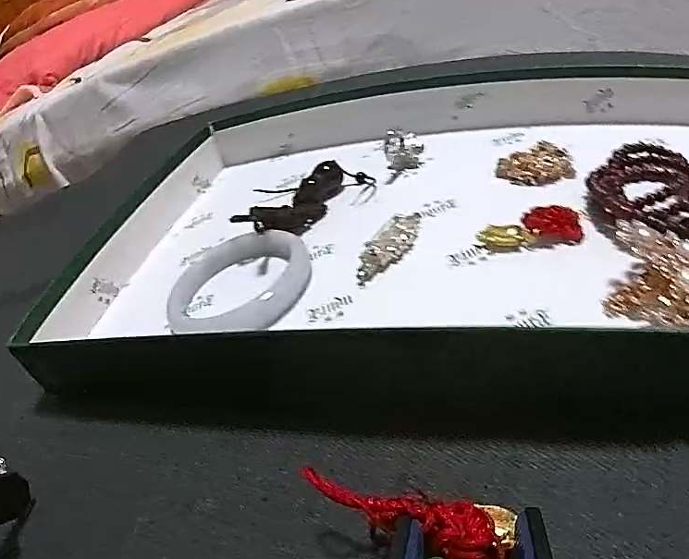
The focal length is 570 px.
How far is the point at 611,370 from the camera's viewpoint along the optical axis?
13.1 cm

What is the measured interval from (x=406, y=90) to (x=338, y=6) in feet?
1.03

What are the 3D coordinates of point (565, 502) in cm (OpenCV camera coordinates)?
(5.6, 5.7, 13.0)

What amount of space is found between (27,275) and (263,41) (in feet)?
1.26

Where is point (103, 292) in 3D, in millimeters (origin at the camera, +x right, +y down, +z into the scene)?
(-132, 2, 291)

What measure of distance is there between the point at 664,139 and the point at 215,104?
551 mm

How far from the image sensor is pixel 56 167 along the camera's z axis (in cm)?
86.3

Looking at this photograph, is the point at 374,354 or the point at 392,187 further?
the point at 392,187

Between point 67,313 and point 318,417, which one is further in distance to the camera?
point 67,313

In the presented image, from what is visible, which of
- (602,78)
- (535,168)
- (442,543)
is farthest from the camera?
(602,78)

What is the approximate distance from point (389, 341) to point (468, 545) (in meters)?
0.06

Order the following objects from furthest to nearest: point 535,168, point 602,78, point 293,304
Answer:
point 602,78 → point 535,168 → point 293,304

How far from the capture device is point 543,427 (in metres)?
0.15

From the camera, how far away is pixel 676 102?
0.26 metres

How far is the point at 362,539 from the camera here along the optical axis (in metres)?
0.14

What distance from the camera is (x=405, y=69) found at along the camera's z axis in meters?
0.53

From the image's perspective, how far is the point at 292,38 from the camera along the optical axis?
609 mm

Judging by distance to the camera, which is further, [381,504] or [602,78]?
[602,78]

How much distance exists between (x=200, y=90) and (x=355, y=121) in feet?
1.38

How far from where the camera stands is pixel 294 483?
0.16 m

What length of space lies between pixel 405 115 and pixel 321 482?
9.49 inches

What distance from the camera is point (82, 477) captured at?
7.85 inches

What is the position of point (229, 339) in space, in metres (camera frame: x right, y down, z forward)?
(-0.035, 0.017, 0.170)
